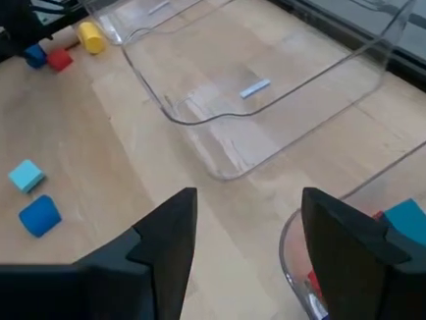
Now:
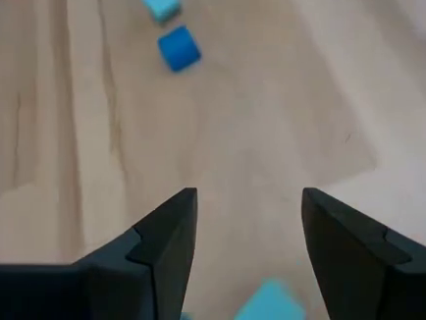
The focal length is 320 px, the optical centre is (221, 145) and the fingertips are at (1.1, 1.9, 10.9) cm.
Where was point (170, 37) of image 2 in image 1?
[31, 208]
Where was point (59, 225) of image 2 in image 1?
out of view
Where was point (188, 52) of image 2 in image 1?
[50, 218]
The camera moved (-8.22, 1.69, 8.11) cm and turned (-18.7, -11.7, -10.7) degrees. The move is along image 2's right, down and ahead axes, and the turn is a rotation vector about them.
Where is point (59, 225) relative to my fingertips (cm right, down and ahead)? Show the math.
In image 1: out of view, so can't triangulate
Depth: about 27.4 cm
Right of the camera = (x - centre x) * depth / focal length = (59 - 221) * 27.4 / 320 = -13.9 cm
Down from the camera = (y - centre y) * depth / focal length = (225 - 145) * 27.4 / 320 = 6.8 cm
Offset = (right, down, depth) - fingertips = (-13.9, 6.8, 27.4) - (1.1, 1.9, 10.9) = (-15.0, 4.9, 16.5) cm
Is that point where the fingertips would close? no
